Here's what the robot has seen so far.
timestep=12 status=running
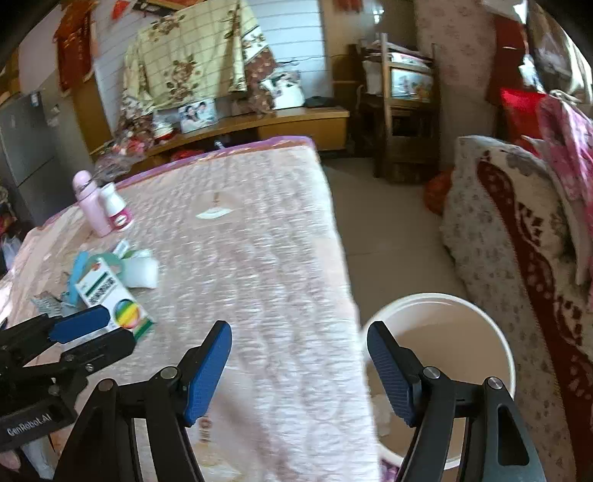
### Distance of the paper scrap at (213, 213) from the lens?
406 mm

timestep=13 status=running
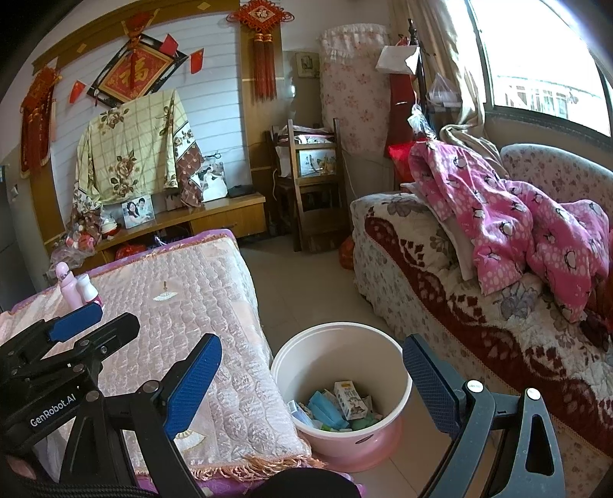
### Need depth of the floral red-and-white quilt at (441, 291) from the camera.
558 mm

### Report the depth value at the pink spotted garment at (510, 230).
447 mm

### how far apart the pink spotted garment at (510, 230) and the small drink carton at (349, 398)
600 mm

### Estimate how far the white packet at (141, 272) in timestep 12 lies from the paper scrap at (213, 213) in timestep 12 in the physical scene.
178 mm

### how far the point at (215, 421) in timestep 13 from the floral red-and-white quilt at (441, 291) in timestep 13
584 mm

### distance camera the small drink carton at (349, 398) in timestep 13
506 mm

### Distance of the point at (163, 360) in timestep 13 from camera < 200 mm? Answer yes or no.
no

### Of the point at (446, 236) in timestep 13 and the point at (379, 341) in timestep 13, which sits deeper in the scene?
the point at (446, 236) in timestep 13

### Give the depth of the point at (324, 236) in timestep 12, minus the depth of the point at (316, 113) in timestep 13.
-1357 mm

